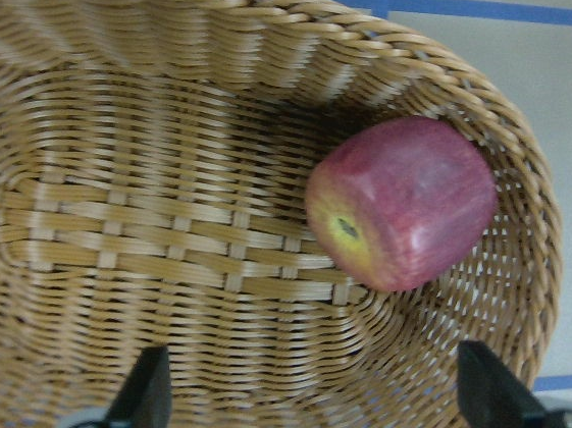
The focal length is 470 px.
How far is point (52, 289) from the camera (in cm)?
24.6
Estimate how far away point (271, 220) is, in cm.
26.0
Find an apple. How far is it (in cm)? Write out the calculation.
Position in the image: (401, 201)
Endpoints: (326, 253), (476, 149)
Size in the image = √((476 - 326)² + (253 - 149)²) = 183 px
Real size ≈ 8.6 cm
Distance = focal length × real size / size in the image = 470 × 8.6 / 183 = 22.1 cm
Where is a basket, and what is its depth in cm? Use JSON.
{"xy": [147, 104], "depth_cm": 24.4}
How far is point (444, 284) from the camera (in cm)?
27.6
